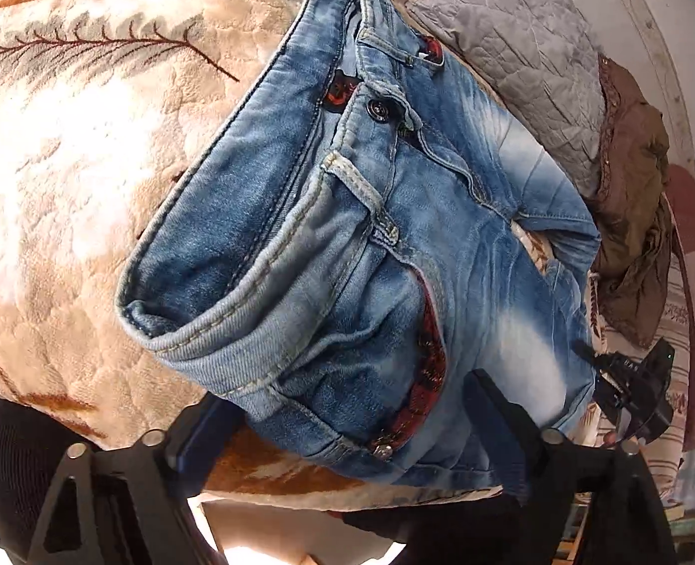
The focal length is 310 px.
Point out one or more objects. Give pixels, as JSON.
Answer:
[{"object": "cream leaf-patterned blanket", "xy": [69, 172]}]

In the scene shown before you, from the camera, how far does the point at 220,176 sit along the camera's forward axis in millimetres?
111

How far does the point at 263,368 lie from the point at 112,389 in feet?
0.22

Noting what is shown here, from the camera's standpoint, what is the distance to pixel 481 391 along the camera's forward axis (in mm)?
98

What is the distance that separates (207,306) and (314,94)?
13.2 centimetres

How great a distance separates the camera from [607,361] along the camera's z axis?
0.889 ft

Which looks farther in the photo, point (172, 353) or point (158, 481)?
point (172, 353)

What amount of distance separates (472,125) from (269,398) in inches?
12.05

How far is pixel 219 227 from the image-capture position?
0.356ft

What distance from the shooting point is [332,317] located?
0.12 metres

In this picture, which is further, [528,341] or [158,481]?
[528,341]

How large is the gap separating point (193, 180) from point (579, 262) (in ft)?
1.48

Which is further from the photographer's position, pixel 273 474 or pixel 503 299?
pixel 503 299

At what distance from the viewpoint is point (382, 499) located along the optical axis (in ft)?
0.55

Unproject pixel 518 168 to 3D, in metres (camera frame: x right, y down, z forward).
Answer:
(0.205, -0.138, 0.311)

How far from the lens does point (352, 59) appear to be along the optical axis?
183 mm

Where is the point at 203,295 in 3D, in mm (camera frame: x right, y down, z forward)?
(-52, 4, 102)

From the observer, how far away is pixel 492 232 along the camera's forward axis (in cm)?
23.9
